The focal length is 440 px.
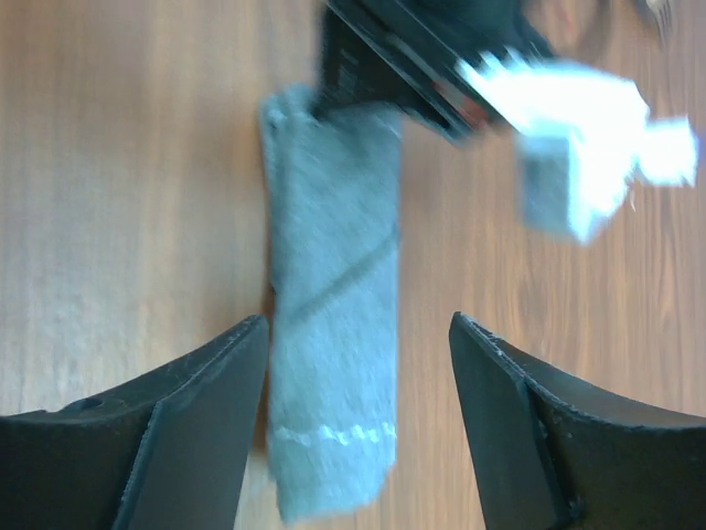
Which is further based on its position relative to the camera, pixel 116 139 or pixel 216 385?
pixel 116 139

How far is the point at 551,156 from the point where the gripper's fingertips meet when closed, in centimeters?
9.3

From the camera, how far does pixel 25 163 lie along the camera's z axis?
0.225 meters

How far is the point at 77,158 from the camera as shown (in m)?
0.234

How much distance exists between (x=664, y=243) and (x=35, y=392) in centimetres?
50.6

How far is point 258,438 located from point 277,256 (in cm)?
11.1

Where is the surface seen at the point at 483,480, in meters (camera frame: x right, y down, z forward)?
(0.032, 0.054, 0.112)

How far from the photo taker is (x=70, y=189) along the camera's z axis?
0.760 feet

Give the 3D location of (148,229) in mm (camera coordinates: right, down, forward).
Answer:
(-121, -24, 245)

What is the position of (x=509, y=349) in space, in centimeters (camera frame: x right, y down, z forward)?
(3.8, 2.0, 11.1)

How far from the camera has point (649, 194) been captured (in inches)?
16.09

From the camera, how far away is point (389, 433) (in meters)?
0.266

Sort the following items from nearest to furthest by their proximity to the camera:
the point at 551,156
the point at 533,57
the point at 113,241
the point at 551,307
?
1. the point at 551,156
2. the point at 533,57
3. the point at 113,241
4. the point at 551,307

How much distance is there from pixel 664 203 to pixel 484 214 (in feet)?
0.711

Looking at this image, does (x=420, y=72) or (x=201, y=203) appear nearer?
(x=420, y=72)

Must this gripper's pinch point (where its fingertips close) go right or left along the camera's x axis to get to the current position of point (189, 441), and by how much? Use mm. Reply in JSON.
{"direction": "left", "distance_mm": 32}

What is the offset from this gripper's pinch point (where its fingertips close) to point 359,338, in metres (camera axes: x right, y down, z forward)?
(0.000, 0.022, 0.113)

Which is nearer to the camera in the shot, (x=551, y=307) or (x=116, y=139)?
(x=116, y=139)

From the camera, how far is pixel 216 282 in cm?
25.8

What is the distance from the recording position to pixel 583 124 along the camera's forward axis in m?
0.149

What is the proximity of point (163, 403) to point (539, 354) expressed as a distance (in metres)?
0.328

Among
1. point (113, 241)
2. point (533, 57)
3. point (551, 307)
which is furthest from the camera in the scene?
point (551, 307)

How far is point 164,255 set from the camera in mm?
248

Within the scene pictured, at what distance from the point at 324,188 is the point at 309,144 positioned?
0.029m

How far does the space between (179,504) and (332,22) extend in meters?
0.211

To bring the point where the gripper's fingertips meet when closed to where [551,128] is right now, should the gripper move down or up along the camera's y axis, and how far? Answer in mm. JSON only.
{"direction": "up", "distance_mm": 69}

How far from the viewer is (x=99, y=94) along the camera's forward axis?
0.240m
